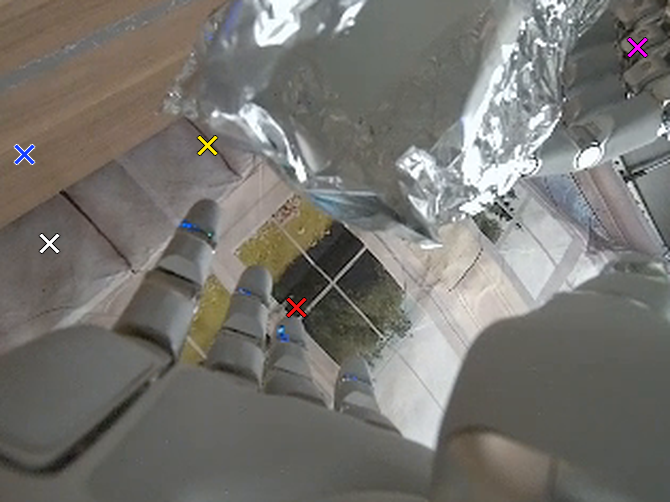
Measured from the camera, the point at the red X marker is 26in away.
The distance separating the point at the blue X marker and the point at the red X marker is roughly 14in.
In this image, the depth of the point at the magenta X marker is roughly 10in.
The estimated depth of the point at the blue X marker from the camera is 17in.
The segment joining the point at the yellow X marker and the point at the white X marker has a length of 9in.
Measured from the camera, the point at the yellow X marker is 26in away.
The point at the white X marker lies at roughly 22in from the camera.
